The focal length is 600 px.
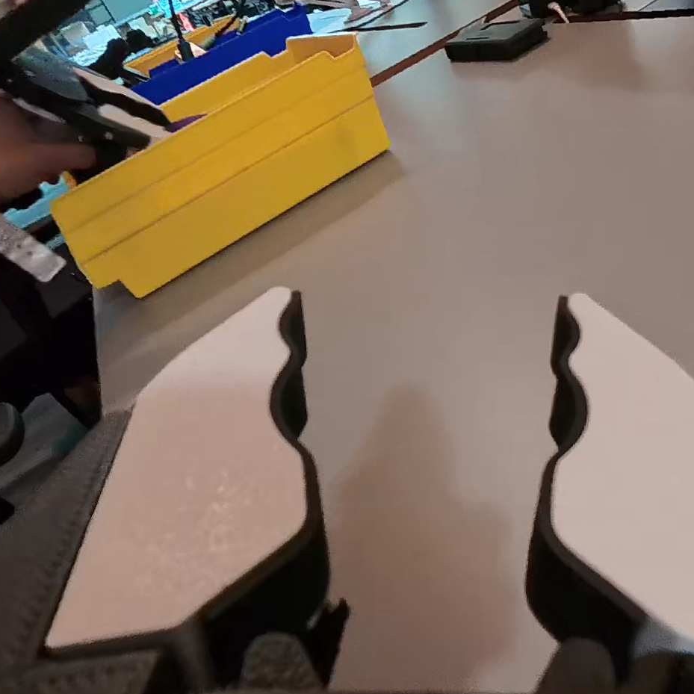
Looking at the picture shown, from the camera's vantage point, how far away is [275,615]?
0.074 m

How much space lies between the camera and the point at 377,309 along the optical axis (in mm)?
357

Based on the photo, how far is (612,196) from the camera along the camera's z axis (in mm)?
332

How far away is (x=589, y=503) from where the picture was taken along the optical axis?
0.245ft

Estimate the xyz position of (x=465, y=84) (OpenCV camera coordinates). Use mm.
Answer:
(131, -285, 626)

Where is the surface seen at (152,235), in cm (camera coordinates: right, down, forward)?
(-15.1, -9.2, 51.3)

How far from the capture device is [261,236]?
537 mm

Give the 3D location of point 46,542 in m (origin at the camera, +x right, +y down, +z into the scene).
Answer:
(-0.034, 0.023, 0.078)

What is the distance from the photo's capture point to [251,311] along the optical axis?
0.394ft

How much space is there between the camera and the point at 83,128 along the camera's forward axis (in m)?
0.483

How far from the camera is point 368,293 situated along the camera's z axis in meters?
0.375

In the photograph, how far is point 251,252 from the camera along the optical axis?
0.515 metres
